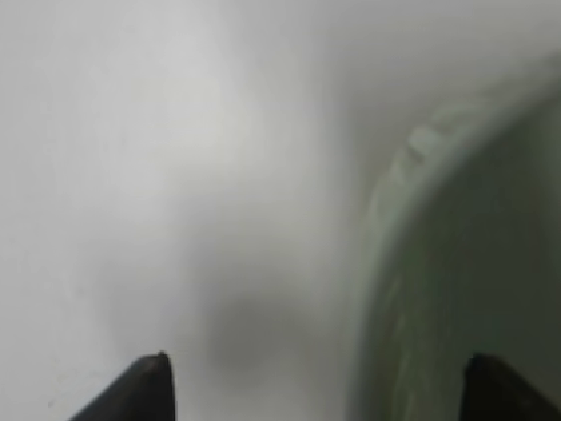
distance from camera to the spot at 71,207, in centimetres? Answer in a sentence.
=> The range from the camera to the spot at 71,207 is 15.9 cm.
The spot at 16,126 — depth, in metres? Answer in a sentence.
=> In camera coordinates, the spot at 16,126 has a depth of 0.156 m.
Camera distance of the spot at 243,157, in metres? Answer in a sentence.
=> From the viewpoint of this photo, the spot at 243,157 is 0.154 m away.
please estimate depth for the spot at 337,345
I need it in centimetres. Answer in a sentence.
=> The z-distance from the camera to the spot at 337,345 is 16.1 cm.
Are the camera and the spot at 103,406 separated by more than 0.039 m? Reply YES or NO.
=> YES.
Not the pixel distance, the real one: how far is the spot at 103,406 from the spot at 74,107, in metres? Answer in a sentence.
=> The spot at 103,406 and the spot at 74,107 are 0.081 m apart.
